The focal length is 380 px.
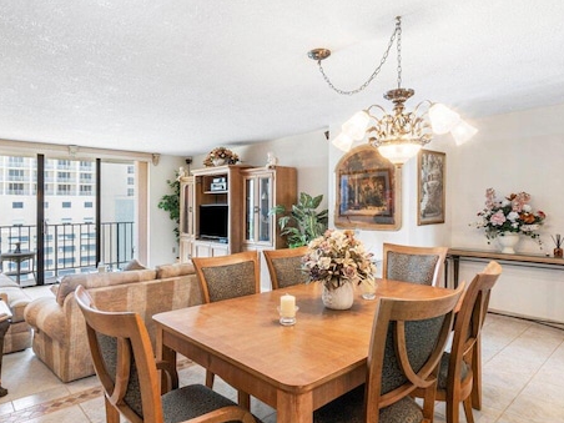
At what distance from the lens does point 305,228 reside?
485 cm

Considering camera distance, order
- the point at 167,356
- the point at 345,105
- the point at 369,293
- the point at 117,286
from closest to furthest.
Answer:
1. the point at 167,356
2. the point at 369,293
3. the point at 117,286
4. the point at 345,105

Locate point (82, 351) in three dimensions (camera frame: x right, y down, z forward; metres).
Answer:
(-1.50, 1.05, 2.76)

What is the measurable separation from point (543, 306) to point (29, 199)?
7.39m

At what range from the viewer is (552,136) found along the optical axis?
4.01 meters

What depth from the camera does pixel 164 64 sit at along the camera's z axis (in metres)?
2.74

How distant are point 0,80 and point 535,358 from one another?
5020mm

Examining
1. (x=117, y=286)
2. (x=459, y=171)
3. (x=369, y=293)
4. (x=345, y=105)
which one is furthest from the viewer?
(x=459, y=171)

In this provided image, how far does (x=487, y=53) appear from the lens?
8.52 ft

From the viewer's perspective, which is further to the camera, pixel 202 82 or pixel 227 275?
pixel 202 82

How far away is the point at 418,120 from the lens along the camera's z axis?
2.32 meters

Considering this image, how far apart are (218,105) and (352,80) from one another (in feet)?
4.71

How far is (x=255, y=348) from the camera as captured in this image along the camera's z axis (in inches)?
58.8

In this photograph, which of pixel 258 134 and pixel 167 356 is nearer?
pixel 167 356

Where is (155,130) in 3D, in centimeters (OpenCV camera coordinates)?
(-171, -109, 505)

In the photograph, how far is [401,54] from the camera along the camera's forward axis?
2.61 m

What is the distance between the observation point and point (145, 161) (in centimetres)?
716

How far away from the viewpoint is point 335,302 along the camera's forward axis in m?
2.04

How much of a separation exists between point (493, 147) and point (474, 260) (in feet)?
4.31

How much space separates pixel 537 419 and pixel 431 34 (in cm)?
244

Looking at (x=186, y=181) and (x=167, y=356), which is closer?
(x=167, y=356)

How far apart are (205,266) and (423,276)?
1.67 metres

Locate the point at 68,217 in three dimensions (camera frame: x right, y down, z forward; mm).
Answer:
(-3825, 115, 6614)
